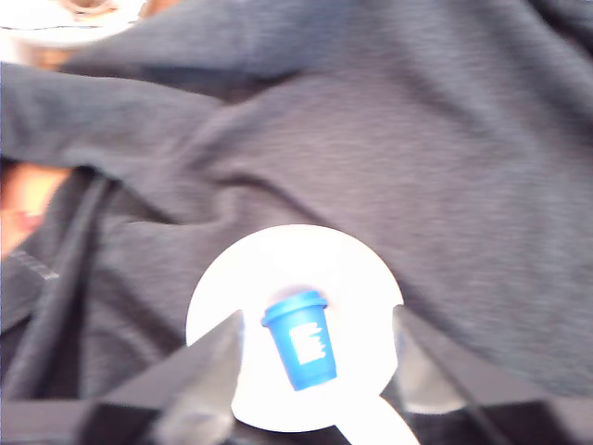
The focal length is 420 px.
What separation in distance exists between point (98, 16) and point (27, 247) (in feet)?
0.83

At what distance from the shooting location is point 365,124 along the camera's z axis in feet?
0.97

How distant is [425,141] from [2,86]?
0.33 m

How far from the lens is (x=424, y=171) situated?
0.919 ft

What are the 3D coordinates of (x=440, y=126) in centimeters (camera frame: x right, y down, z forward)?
(9.7, -6.5, 29.0)

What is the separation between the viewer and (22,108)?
0.34m

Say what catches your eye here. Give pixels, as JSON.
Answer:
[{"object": "white round dish", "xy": [278, 269]}, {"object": "blue coffee capsule", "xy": [301, 339]}]

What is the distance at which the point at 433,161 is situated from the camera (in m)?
0.28

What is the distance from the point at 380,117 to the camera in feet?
0.97

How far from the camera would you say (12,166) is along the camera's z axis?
1.171ft

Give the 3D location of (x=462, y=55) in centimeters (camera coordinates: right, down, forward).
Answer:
(11.3, -11.5, 29.2)

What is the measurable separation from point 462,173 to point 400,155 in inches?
1.65

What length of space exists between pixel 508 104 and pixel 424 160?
2.72 inches

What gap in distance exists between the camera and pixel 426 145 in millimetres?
287

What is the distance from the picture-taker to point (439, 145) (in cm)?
28.6
